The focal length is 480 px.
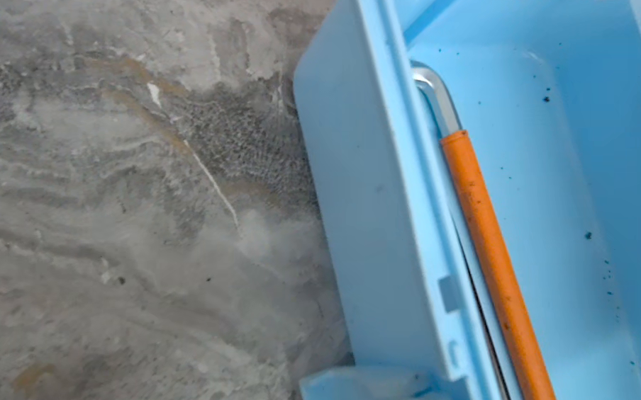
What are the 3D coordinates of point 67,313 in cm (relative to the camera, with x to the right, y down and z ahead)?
(-6.7, 2.8, 13.9)

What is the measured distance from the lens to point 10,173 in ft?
0.462

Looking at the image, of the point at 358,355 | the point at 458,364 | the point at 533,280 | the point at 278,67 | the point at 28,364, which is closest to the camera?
the point at 458,364

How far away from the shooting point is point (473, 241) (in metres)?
0.184

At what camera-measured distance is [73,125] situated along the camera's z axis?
5.85 inches

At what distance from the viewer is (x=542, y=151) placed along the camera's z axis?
211mm

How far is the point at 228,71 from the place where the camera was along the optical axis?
169 millimetres

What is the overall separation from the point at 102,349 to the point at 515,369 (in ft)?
0.465

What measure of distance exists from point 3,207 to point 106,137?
3.1 centimetres

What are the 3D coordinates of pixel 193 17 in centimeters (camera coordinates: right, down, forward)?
(-4.3, -5.9, 16.8)

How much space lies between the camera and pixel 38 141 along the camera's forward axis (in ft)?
0.475

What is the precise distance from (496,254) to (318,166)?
77 mm

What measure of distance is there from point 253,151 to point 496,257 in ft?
0.323

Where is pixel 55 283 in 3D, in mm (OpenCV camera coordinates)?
(-70, 21, 140)

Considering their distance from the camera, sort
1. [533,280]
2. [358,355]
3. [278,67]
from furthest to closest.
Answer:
[533,280]
[278,67]
[358,355]

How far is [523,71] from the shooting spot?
0.216 metres

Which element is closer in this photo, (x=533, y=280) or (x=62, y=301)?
(x=62, y=301)

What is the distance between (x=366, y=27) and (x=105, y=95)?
0.088 meters

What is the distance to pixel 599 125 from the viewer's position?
0.674ft

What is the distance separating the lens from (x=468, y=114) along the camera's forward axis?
7.85 inches

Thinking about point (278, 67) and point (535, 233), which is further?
point (535, 233)

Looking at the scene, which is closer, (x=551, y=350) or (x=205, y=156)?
(x=205, y=156)

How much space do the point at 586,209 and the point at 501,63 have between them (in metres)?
0.077
